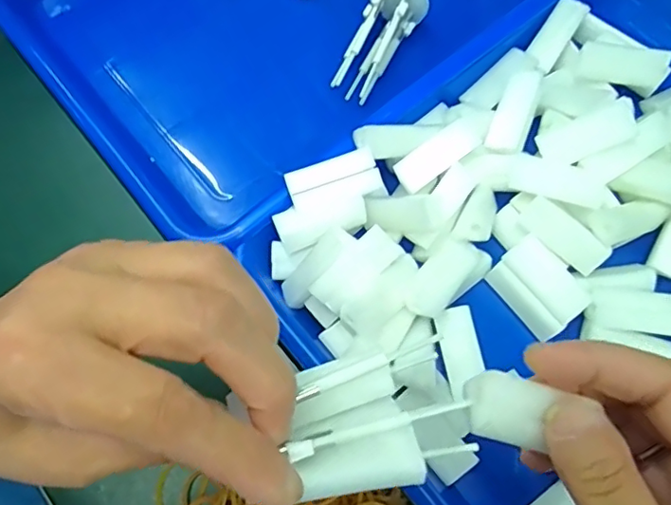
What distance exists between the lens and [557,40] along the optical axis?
1.070 feet

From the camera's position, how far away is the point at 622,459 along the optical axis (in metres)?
0.162

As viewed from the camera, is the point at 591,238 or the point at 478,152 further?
the point at 478,152

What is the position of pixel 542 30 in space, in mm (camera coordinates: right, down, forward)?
(124, -133, 330)

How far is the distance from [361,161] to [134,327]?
158 millimetres

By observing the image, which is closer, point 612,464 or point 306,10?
point 612,464

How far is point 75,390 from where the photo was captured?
0.447 feet

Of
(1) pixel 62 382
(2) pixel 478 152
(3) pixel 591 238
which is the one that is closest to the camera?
(1) pixel 62 382

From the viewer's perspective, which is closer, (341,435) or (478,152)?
(341,435)

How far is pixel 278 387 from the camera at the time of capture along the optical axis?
0.152m

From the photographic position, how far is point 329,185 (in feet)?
0.896

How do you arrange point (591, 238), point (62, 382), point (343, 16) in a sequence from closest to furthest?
point (62, 382)
point (591, 238)
point (343, 16)

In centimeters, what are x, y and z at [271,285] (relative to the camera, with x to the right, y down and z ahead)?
(-3.4, 1.7, 29.3)

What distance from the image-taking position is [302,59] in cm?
40.3

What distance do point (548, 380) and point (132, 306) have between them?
0.131m

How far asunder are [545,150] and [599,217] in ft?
0.147

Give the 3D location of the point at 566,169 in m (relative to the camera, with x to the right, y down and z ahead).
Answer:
(0.120, -0.043, 0.286)

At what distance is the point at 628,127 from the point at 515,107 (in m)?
0.059

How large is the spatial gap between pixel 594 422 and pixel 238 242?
18.3 centimetres

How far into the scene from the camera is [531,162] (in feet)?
0.951

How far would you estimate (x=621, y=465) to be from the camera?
0.161 m

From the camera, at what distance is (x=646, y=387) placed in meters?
0.168
